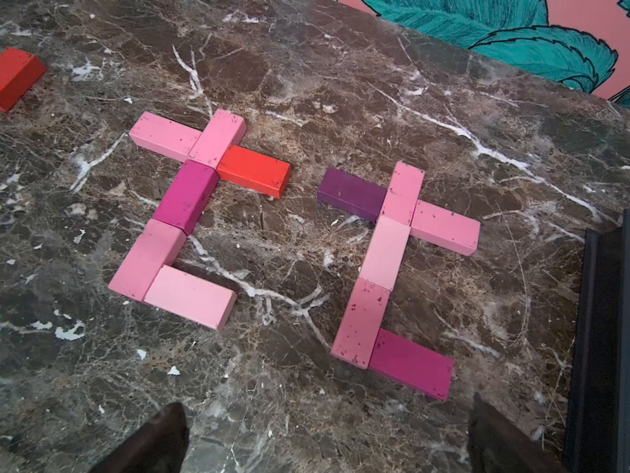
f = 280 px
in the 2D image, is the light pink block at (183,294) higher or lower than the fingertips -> Higher.
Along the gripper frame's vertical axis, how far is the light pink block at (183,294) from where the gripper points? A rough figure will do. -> Down 33 mm.
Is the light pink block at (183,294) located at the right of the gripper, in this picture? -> No.
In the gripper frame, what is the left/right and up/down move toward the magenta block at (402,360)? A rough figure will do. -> Right 57 mm, then down 72 mm.
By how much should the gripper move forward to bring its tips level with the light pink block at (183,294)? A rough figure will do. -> Approximately 116 mm.
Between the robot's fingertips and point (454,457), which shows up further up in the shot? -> The robot's fingertips.
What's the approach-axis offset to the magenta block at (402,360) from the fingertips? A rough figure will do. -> Approximately 94 mm.
